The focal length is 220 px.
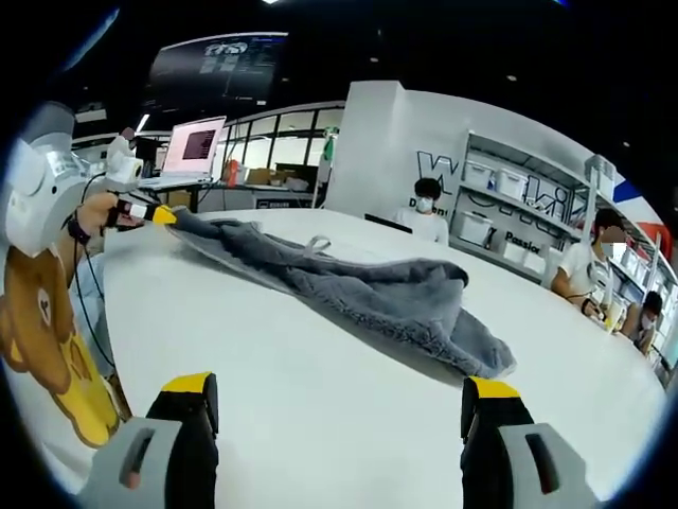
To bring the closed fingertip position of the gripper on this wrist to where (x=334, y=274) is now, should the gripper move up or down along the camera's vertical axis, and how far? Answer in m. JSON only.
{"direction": "up", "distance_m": 0.052}

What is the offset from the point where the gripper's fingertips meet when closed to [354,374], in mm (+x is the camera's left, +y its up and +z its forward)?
(-1, -44, 71)

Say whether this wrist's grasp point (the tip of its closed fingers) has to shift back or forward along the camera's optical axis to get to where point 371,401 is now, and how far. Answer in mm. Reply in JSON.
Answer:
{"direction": "forward", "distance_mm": 44}

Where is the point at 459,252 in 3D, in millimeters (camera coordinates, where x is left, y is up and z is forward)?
(-566, 91, 962)

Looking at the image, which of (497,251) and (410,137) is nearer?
(497,251)

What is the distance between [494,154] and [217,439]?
285.9cm

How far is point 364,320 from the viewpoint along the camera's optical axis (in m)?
0.274

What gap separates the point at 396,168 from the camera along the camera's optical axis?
2.507 meters

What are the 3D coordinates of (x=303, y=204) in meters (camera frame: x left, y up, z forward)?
(0.496, 0.893, 2.824)

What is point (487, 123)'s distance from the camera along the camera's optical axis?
181.0 cm

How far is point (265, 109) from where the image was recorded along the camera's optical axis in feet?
12.261

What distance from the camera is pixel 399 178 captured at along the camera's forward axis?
2.521 meters

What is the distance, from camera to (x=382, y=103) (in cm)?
231.1

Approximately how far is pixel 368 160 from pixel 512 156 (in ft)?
5.899

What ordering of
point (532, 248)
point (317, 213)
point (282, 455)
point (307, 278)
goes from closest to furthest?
point (282, 455) < point (307, 278) < point (317, 213) < point (532, 248)

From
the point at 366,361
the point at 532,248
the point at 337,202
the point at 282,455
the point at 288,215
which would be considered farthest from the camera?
the point at 337,202

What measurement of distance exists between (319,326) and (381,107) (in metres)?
3.104

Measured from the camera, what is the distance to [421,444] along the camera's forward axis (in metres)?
0.129

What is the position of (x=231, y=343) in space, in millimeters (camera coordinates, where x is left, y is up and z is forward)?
(112, -73, 201)

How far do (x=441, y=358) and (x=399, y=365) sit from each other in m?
0.050

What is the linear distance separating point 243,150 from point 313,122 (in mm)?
2036

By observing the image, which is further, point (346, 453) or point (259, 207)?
point (259, 207)

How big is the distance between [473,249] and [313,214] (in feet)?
5.415

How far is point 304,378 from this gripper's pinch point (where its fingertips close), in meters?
0.082

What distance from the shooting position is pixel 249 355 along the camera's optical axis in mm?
193

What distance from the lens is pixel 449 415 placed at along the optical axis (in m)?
0.159
